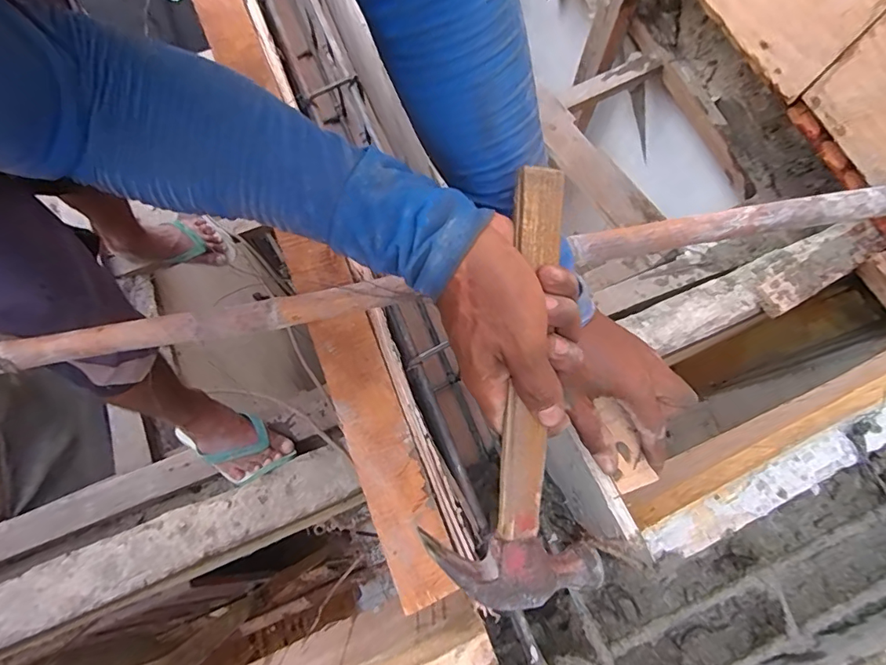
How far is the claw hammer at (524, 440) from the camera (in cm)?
29.3
